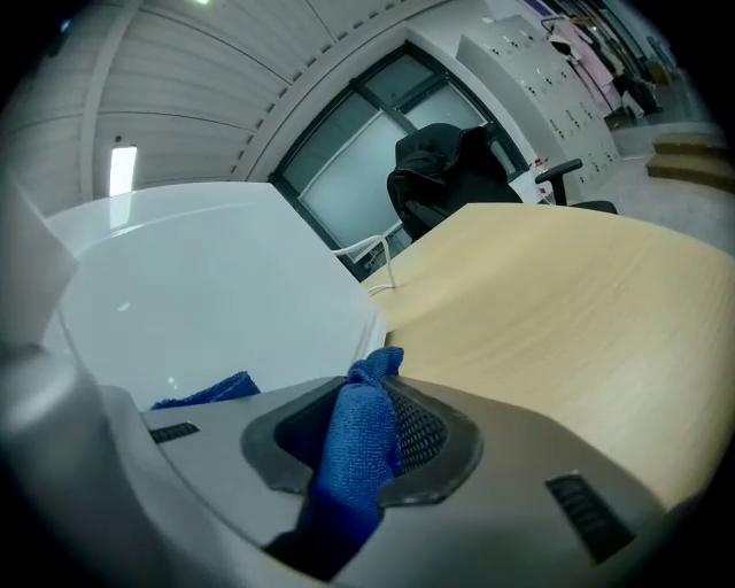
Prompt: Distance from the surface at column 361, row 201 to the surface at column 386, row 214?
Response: 0.38 metres

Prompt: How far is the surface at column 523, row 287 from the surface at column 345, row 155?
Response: 2.56 metres

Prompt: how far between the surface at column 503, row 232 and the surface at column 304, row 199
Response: 2.68 metres

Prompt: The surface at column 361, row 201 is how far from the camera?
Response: 2.16 metres

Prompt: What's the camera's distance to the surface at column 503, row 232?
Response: 0.21 metres

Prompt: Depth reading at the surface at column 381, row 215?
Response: 2.18 metres

